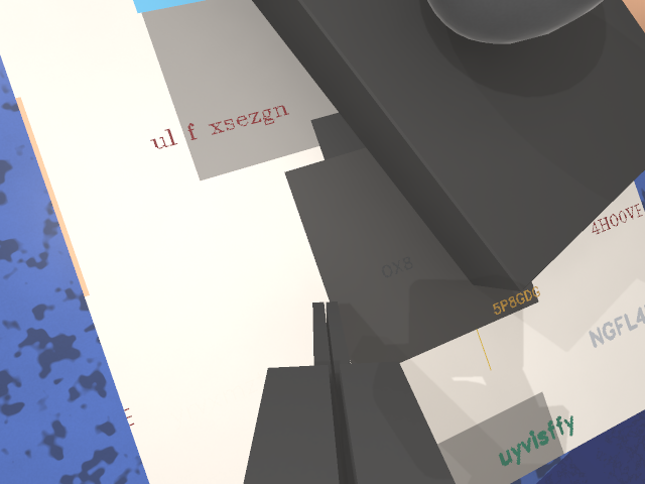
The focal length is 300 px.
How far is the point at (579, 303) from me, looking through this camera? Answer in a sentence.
The z-distance from the camera to the point at (579, 303) is 15.2 centimeters.
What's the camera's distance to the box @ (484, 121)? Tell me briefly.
The camera is separated from the box @ (484, 121) by 11.5 centimeters.
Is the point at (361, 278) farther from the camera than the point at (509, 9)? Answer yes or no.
Yes
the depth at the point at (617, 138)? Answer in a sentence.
The distance between the camera and the point at (617, 138) comes out to 12.4 centimeters.
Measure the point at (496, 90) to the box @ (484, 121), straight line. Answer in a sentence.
Measured point to point, the point at (496, 90) and the box @ (484, 121) are 1.4 centimeters apart.
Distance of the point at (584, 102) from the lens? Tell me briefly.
The depth of the point at (584, 102) is 12.2 centimeters.
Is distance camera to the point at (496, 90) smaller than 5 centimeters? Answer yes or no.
No
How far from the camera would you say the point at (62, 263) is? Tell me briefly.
The point at (62, 263) is at a depth of 11.7 centimeters.
